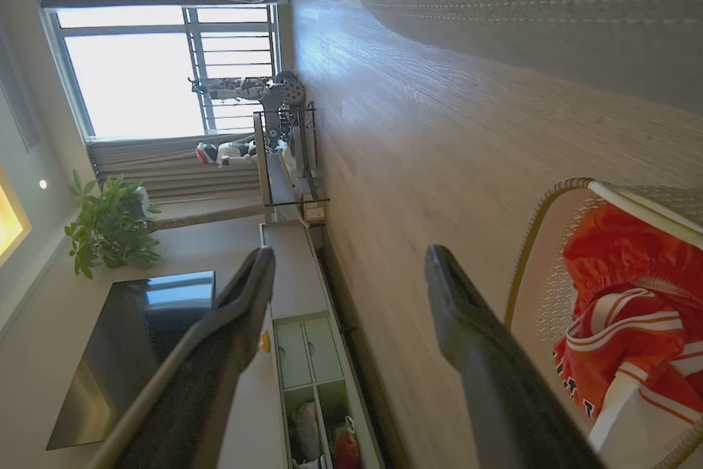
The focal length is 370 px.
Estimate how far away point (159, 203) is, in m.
3.660
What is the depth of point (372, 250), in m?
1.679
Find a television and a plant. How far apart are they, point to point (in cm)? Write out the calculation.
Television: pixel (154, 308), depth ≈ 264.6 cm
Plant: pixel (110, 230), depth ≈ 315.4 cm
Difference across the image ≈ 81.1 cm
Depth difference = 315.4 − 264.6 = 50.8 cm
Distance = √(difference across the image² + depth difference²) = √(81.1² + 50.8²) = 95.7 cm
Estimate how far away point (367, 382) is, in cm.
206.6
